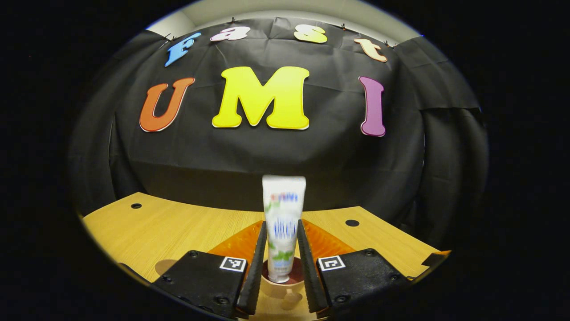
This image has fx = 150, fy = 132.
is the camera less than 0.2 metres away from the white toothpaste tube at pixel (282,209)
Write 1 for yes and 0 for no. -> 1
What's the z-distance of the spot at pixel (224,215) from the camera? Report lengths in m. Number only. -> 0.444
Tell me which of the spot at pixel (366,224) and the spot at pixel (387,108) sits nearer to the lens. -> spot at pixel (366,224)
